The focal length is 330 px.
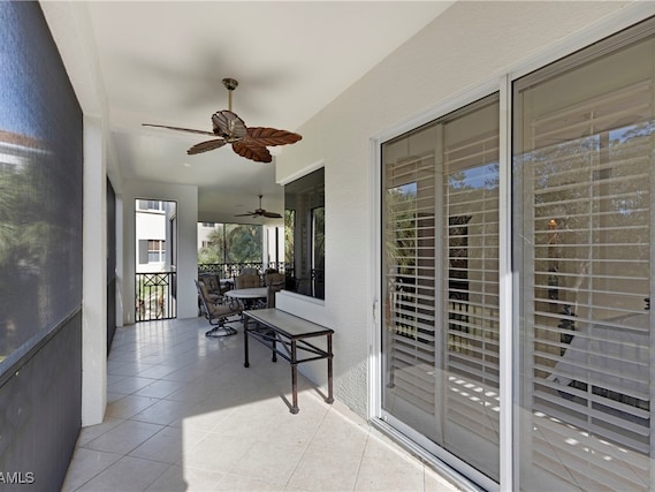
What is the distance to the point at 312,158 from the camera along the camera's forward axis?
344 cm

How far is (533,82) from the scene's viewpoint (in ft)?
5.22

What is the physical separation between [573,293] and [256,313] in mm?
3020

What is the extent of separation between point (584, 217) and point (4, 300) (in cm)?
216

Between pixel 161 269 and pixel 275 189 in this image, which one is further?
pixel 161 269

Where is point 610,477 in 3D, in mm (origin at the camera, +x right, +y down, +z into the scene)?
(1106, 905, 1324)

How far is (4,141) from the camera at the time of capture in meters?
1.11

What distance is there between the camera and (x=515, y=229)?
5.40ft

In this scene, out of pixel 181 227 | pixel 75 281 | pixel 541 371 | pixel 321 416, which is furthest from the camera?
pixel 181 227

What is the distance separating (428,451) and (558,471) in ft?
2.72

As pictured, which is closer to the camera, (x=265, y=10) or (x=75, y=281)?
(x=265, y=10)

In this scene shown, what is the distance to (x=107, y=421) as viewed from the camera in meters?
2.62

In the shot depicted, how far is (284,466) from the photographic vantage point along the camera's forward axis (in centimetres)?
208

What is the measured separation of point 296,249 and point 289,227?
0.39m

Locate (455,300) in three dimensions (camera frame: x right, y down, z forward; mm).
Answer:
(752, 319, 1983)

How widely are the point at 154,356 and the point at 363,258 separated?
130 inches

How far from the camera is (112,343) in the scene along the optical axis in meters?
4.87

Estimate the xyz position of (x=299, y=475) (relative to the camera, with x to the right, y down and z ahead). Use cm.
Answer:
(-17, 137, 200)

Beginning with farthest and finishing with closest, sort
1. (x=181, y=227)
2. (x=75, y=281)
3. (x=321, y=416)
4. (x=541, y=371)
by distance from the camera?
(x=181, y=227) → (x=321, y=416) → (x=75, y=281) → (x=541, y=371)

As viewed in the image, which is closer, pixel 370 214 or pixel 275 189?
pixel 370 214

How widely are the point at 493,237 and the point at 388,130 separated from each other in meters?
1.13

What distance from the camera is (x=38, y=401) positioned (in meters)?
1.44

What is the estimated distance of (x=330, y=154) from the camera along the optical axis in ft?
10.2
